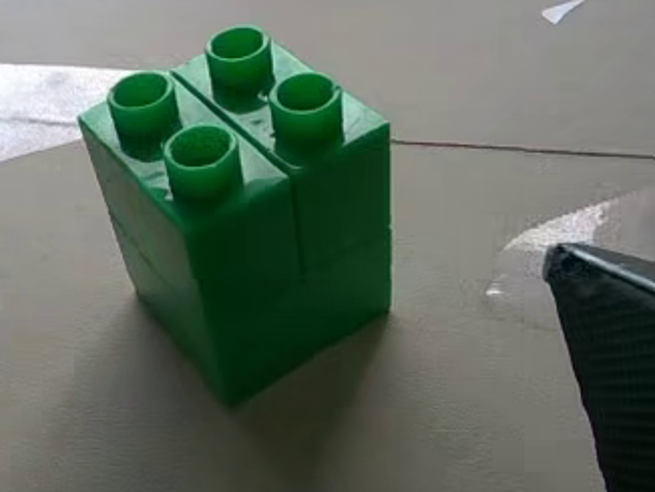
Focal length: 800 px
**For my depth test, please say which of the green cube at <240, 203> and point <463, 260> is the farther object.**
Point <463, 260>.

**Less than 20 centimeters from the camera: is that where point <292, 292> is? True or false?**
True.

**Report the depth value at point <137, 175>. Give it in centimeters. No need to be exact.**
11 centimeters.

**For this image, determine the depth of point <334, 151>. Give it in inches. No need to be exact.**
4 inches.

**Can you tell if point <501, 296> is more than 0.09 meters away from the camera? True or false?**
True.

